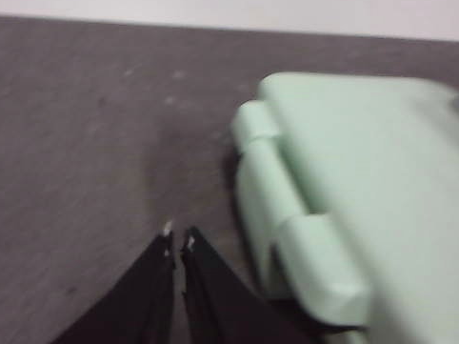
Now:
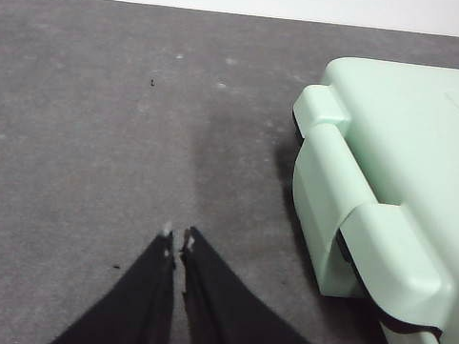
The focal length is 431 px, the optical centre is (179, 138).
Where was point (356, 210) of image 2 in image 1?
[287, 222]
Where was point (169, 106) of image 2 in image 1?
[119, 125]
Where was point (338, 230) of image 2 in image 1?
[273, 240]
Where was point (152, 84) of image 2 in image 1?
[102, 103]
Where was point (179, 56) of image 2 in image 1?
[127, 73]
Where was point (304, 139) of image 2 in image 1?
[242, 154]
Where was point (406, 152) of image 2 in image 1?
[330, 164]
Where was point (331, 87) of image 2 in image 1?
[266, 102]
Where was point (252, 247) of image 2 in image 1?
hidden
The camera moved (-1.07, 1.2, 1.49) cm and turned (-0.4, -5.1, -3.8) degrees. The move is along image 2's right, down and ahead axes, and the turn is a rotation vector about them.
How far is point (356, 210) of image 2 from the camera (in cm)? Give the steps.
Match in image 1: (287, 222)
Lens distortion: small
Without the rotation = (287, 222) rotated by (0.4, 5.1, 3.8) degrees = (323, 229)
Shift in x = 323 - 356 = -33 px
Pixels from centre = 323 - 179 = 144 px
Depth = (focal length * move right - pixels from centre * move ahead) / shift = (431 * (-1.07) - 144 * 1.49) / (-33) = (-461.17 - 214.56) / (-33) = -675.73 / (-33) = 20.5 cm
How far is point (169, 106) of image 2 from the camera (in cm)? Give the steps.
Match in image 1: (119, 125)
Lens distortion: small
Without the rotation = (119, 125) rotated by (0.4, 5.1, 3.8) degrees = (159, 119)
Shift in y = 119 - 106 = 13 px
Pixels from centre = 119 - 138 = -19 px
Depth = (focal length * move down - pixels from centre * move ahead) / shift = (431 * 1.2 - (-19) * 1.49) / 13 = (517.2 - (-28.31)) / 13 = 545.51 / 13 = 42.0 cm
